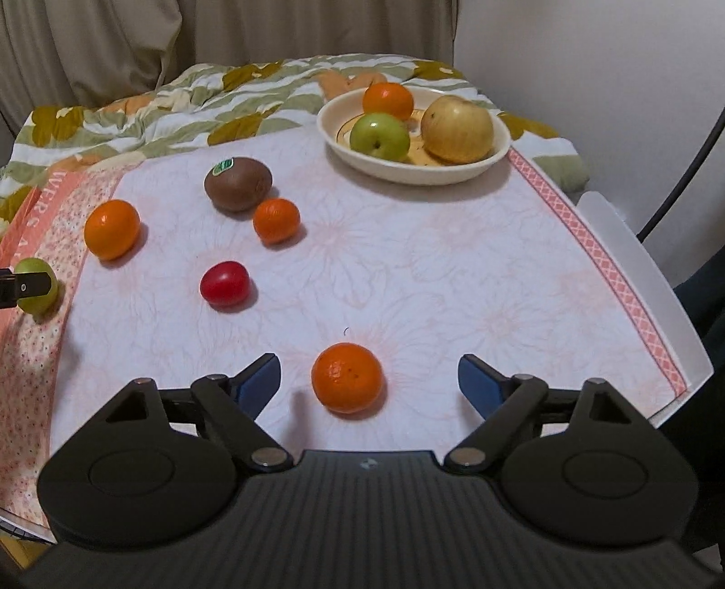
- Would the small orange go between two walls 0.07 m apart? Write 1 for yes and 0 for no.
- 1
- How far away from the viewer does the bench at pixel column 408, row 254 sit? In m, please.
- ~0.246 m
